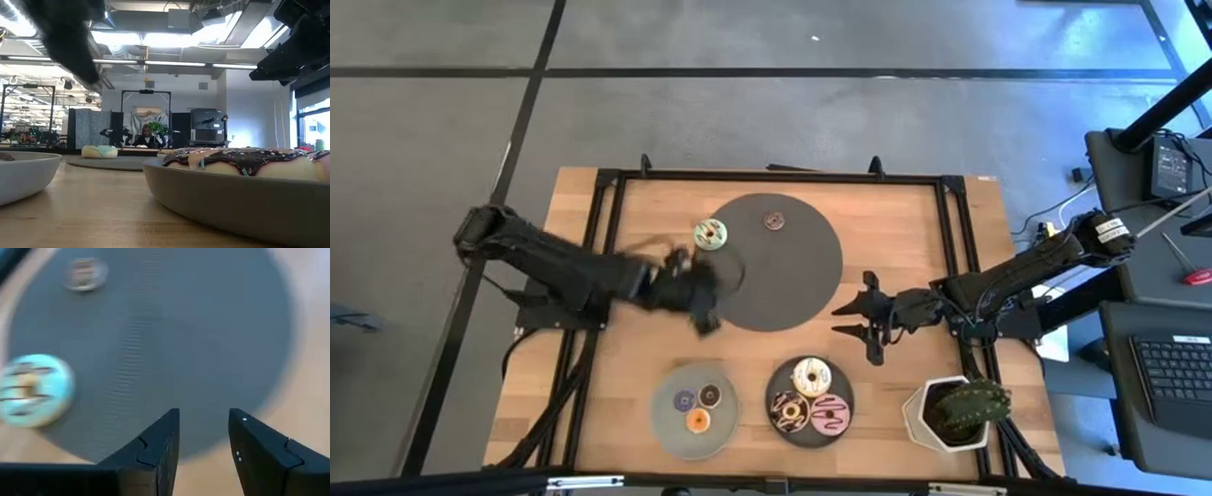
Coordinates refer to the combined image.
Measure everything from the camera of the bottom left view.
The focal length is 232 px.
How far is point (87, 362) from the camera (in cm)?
27.7
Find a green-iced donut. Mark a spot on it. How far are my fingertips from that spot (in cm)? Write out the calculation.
Where the fingertips would meet: pixel (197, 419), depth: about 11.0 cm
Green-iced donut: pixel (33, 388), depth: about 23.7 cm
Forward = object depth - fingertip depth = 23.7 - 11.0 = 12.7 cm
Right of the fingertips: about -15.8 cm
Down from the fingertips: about -1.0 cm
Straight-line distance = sqrt(forward^2 + right^2 + down^2) = sqrt(12.7^2 + (-15.8)^2 + (-1.0)^2) = 20.3 cm
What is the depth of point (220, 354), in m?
0.26
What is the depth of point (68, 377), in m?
0.25
